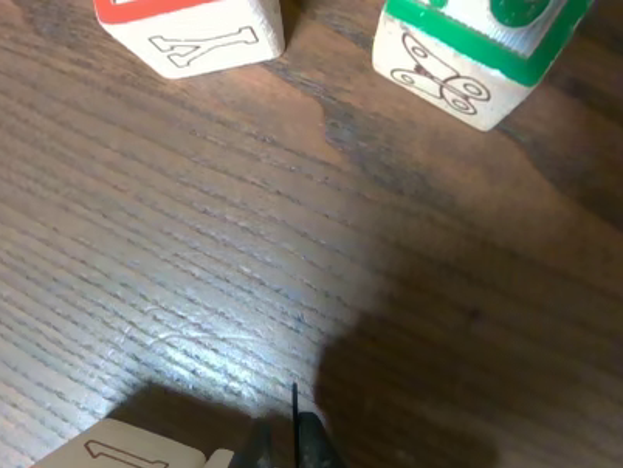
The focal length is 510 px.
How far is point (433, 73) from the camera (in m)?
0.09
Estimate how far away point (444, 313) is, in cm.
11.0
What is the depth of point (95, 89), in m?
0.12
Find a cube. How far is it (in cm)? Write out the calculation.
Location: (194, 37)
Edge pixels: (117, 39), (282, 39)
Apparent span = 282 - 117 = 165 px
Actual span ≈ 3.4 cm
Distance from the camera = focal length * actual span / apparent span = 510 * 3.4 / 165 = 10.5 cm
